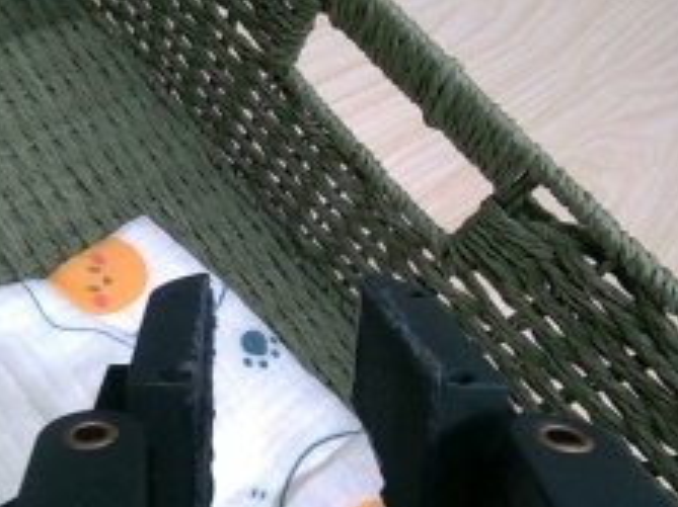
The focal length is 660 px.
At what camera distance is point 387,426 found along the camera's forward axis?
9.1 centimetres

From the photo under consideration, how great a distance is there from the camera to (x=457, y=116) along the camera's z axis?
0.194m

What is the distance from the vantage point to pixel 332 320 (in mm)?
269

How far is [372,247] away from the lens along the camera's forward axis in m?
0.245

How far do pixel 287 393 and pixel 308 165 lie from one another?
0.278 feet

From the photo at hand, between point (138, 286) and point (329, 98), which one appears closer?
point (138, 286)

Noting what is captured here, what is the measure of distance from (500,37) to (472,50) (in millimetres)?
29

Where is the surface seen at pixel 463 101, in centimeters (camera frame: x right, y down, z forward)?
(3.3, -4.1, 19.1)

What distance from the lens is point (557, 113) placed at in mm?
414

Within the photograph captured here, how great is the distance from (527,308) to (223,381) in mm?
100

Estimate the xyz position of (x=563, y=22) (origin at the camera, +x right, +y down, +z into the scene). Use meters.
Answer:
(0.145, -0.152, 0.473)

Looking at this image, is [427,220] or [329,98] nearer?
[427,220]

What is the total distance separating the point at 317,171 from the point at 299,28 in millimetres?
51

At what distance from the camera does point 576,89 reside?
0.434 meters

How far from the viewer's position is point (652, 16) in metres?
0.519

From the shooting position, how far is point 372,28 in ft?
0.656

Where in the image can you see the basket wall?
[411, 138]
